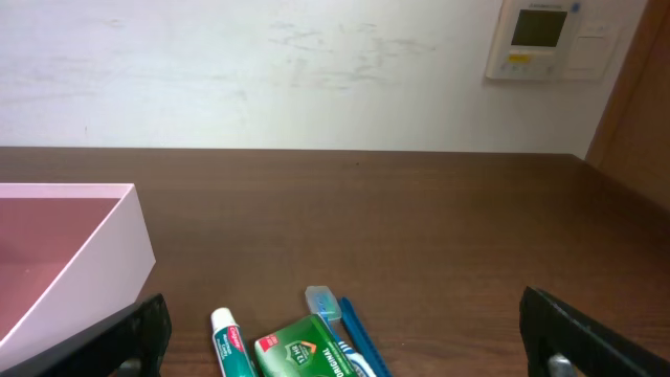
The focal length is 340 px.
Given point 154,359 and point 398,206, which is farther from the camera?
point 398,206

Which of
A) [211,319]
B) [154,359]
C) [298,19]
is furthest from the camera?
[298,19]

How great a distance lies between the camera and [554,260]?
390 mm

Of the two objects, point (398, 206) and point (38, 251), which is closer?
point (38, 251)

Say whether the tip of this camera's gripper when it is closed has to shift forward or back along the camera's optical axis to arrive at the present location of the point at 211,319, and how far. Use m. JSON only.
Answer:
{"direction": "forward", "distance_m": 0.181}

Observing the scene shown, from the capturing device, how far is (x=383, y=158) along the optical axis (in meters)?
0.618

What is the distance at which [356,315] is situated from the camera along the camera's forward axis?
0.305 meters

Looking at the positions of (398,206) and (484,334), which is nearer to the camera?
(484,334)

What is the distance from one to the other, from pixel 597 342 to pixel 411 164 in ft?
1.793

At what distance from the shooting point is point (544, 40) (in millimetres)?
560

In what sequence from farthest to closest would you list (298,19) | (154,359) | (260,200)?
(298,19), (260,200), (154,359)

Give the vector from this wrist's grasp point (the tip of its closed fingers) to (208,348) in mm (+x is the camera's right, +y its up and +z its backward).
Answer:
(-98, -94, -175)

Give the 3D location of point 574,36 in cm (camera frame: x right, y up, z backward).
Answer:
(40.6, 25.3, -56.3)

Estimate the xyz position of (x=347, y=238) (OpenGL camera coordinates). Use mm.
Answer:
(18, -61, -407)

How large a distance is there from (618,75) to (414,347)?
654mm

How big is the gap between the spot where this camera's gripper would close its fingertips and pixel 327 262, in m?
0.277

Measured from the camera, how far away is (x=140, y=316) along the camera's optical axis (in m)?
0.081

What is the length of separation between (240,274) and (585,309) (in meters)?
0.341

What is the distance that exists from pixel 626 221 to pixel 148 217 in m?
0.646

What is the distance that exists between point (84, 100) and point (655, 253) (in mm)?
845

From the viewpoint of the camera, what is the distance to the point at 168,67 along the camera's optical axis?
21.20 inches

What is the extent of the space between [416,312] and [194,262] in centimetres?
23.0

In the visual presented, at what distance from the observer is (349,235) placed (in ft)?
1.351

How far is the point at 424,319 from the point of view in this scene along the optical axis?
30.6cm

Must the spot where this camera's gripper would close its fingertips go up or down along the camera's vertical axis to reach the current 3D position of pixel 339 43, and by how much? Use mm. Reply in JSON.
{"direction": "up", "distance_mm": 266}

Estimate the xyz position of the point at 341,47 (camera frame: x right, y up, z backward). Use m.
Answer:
(0.016, 0.225, -0.546)

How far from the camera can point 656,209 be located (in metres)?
0.506
